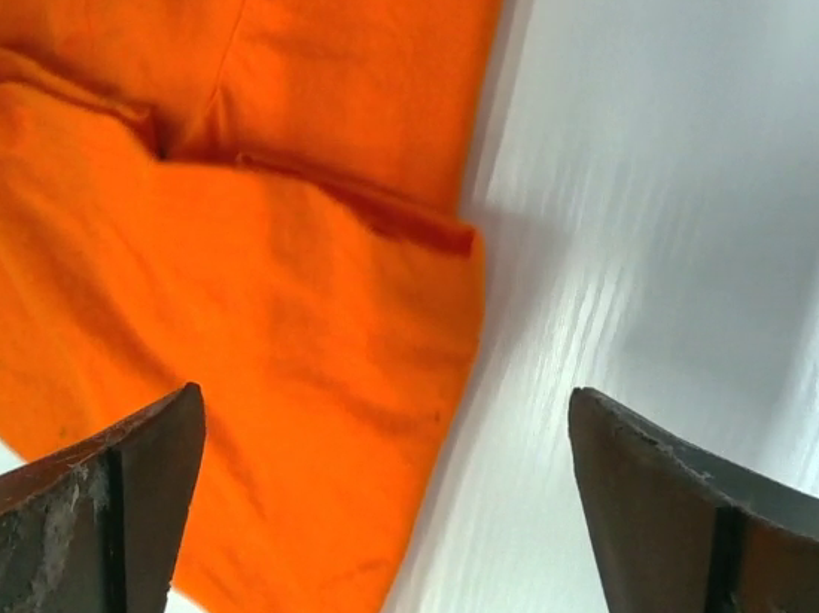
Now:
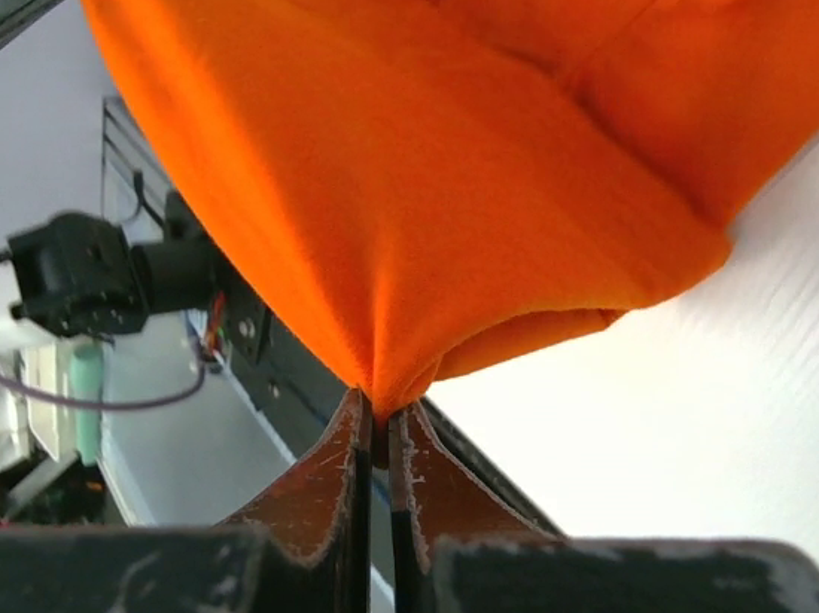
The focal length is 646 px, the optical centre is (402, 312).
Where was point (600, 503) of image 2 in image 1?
out of view
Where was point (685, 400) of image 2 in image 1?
out of view
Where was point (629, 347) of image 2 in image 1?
out of view
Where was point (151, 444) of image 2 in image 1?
out of view
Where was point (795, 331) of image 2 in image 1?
out of view
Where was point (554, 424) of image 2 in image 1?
out of view
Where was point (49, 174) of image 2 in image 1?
out of view
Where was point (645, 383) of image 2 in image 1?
out of view
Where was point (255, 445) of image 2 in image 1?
out of view
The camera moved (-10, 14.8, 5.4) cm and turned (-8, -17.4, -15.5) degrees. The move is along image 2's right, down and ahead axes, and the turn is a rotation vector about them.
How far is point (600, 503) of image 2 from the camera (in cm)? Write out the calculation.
Match in image 1: out of view, so can't triangulate
Depth by eye ≈ 29.1 cm
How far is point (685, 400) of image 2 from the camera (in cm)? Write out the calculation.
Match in image 1: out of view, so can't triangulate
Depth by eye ≈ 25.0 cm
